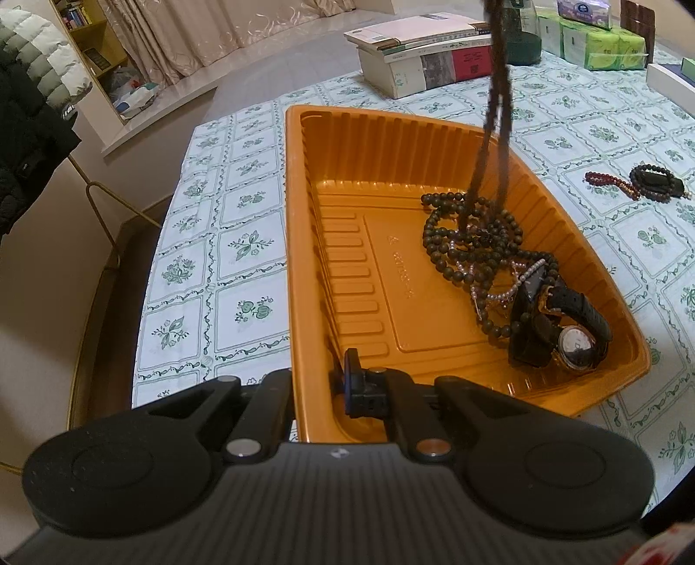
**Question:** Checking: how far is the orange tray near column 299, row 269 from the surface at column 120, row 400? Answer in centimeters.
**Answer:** Around 118.9 cm

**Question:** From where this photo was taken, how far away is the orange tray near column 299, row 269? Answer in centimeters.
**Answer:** Around 14.2 cm

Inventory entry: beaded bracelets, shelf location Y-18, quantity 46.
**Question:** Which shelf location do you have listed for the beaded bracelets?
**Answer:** The beaded bracelets are listed at shelf location Y-18.

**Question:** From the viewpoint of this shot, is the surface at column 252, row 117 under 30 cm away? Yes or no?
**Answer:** No

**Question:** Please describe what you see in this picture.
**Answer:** An orange plastic bin with dark beaded strands and a black-strapped watch in it sits on a white and green floral tablecloth, with books, green packages and more beads further back and a dark jacket off to the left.

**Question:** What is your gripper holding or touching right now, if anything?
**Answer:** I don't appear to be holding anything, though my gripper is right up against the edge of an orange plastic bin.

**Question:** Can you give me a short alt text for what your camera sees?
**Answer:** A robot gripper at the edge of an orange plastic bin containing dark beads and a watch, on a table with a floral cloth.

